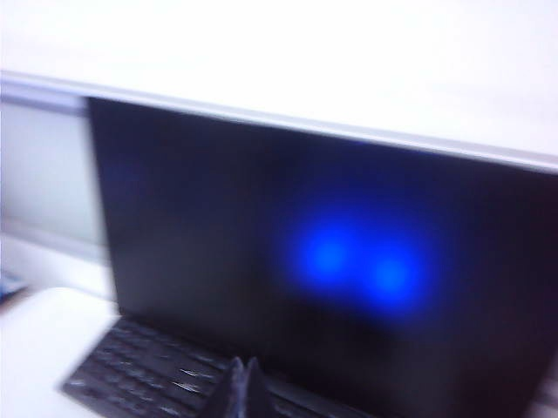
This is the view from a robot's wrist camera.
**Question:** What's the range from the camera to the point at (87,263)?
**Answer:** About 28.7 inches from the camera.

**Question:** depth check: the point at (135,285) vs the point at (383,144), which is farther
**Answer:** Farther: the point at (135,285)

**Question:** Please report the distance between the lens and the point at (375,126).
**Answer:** Its depth is about 17.4 inches.

